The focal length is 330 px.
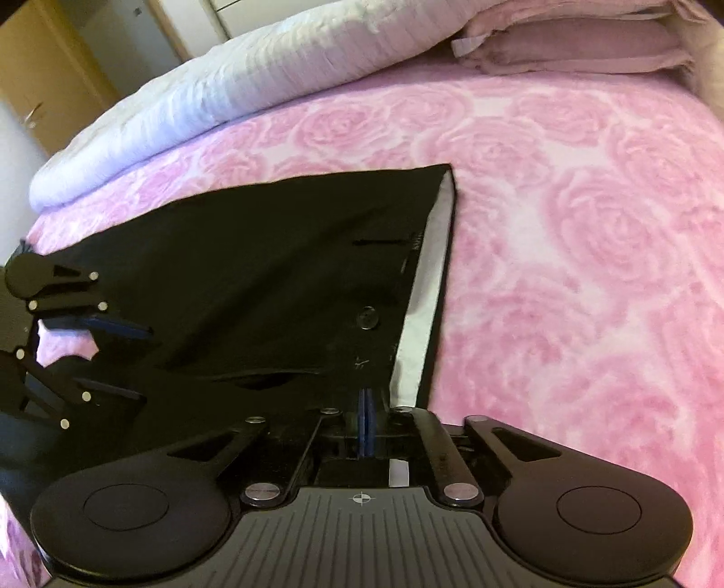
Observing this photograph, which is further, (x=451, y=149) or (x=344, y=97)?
(x=344, y=97)

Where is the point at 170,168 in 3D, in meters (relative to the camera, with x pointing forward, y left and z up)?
(0.503, 0.320, 0.246)

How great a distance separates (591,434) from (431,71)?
1.715 ft

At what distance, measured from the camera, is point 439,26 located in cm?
35.1

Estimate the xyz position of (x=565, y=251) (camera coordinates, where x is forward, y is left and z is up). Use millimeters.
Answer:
(206, -156, 40)

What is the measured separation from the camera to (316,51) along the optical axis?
16.13 inches

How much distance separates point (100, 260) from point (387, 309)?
17.33 inches

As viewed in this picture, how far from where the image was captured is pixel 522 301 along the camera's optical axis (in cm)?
19.7

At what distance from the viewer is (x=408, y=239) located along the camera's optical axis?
241 millimetres

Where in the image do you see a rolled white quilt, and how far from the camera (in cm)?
(203, 100), 48.4 cm

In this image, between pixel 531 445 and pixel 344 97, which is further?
pixel 344 97

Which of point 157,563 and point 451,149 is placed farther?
point 451,149

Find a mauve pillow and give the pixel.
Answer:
(580,49)

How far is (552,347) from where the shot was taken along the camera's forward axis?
0.571 ft

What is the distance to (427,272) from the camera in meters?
0.229

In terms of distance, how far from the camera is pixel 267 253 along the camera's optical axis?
0.906 ft

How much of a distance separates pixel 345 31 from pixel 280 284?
42.3 centimetres

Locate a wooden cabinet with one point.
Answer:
(54,81)

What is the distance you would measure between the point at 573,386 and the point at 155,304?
1.159 feet

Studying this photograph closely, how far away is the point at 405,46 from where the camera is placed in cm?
39.3
